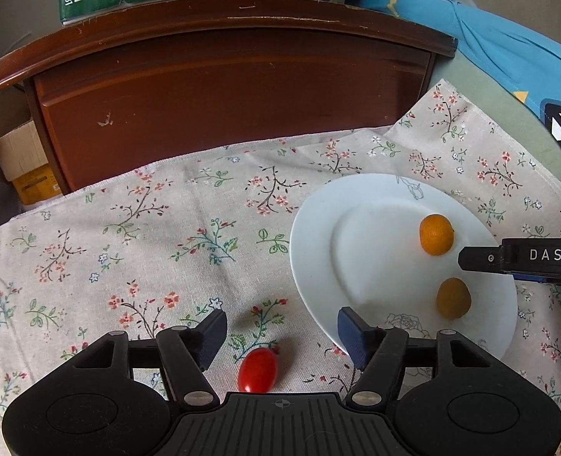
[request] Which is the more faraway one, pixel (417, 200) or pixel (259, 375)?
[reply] pixel (417, 200)
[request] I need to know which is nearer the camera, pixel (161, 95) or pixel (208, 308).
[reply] pixel (208, 308)
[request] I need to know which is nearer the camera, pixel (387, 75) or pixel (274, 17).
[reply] pixel (274, 17)
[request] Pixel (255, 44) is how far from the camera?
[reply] about 0.218 metres
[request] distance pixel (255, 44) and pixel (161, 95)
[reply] about 0.095 metres
